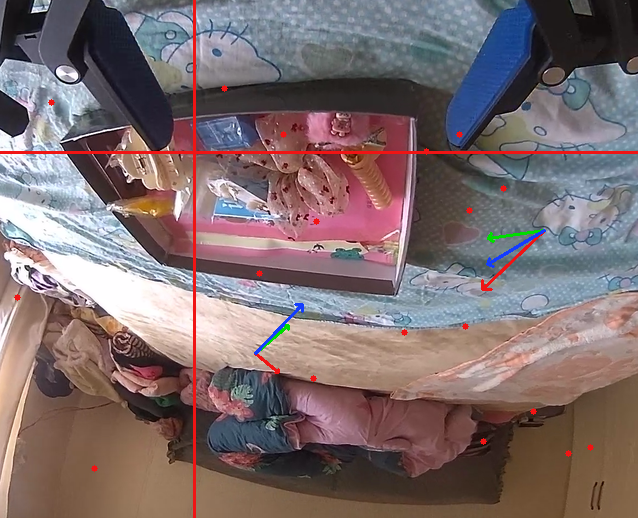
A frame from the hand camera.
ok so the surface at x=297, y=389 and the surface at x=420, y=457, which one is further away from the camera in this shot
The surface at x=420, y=457, it's more distant.

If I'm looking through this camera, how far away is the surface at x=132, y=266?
About 54.4 cm.

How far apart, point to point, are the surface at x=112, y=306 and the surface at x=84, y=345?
Close to 93.2 cm.

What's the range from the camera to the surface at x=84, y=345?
It's 146.1 cm away.

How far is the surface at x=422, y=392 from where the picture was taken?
Maybe 110.1 cm.

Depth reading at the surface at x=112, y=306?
About 87.4 cm from the camera.

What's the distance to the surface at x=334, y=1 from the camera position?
It's 14.4 cm away.

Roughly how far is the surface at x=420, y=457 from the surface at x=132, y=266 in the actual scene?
It's about 169.8 cm.

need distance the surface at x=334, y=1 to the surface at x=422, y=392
The distance is about 119.6 cm.

